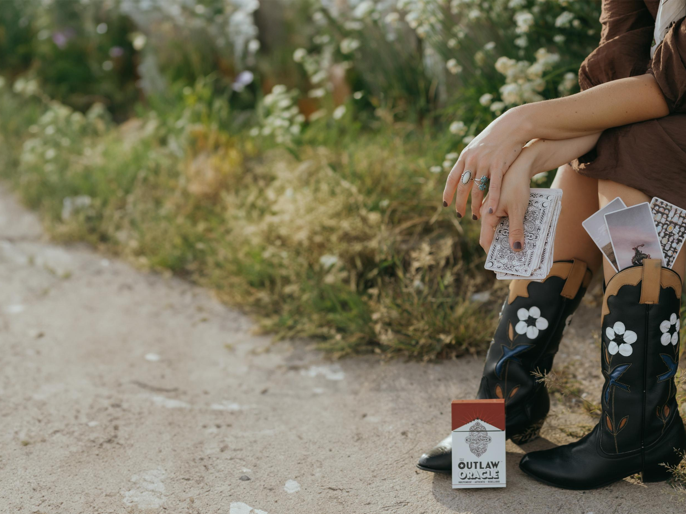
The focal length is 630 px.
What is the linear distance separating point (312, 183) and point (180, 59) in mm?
2070

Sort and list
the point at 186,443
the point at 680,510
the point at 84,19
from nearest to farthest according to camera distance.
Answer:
1. the point at 680,510
2. the point at 186,443
3. the point at 84,19

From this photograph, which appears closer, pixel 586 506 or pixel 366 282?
pixel 586 506

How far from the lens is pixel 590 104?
1.43m

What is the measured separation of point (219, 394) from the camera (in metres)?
2.08

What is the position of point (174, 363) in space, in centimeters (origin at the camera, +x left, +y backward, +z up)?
(62, -229, -39)

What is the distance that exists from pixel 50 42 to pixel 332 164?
133 inches

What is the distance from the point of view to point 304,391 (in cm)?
210

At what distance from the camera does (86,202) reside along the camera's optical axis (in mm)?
3363

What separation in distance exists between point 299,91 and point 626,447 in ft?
9.87

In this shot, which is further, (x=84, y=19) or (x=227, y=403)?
(x=84, y=19)

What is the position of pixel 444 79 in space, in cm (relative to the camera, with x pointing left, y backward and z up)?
(-49, -310, 86)

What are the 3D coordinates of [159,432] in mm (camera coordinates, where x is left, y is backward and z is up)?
(534, -1829, -512)

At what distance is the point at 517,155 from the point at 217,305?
64.9 inches

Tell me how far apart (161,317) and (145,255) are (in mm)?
566

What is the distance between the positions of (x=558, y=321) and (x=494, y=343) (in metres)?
0.17

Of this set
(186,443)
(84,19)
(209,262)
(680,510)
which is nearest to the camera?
(680,510)

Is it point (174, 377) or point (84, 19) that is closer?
point (174, 377)

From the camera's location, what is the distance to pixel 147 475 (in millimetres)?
1623

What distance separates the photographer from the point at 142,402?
6.57 feet

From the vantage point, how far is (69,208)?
338cm

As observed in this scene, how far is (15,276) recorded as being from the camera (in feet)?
9.67

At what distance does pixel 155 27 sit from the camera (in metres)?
4.48
